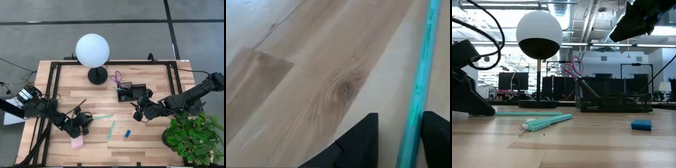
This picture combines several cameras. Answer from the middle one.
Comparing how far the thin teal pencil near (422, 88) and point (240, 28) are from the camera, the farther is point (240, 28).
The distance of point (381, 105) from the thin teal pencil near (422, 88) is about 2 cm.
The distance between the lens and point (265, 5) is 17 cm.
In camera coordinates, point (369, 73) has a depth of 12 cm.
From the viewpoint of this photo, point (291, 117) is 12 cm away.
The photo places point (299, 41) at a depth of 15 cm.
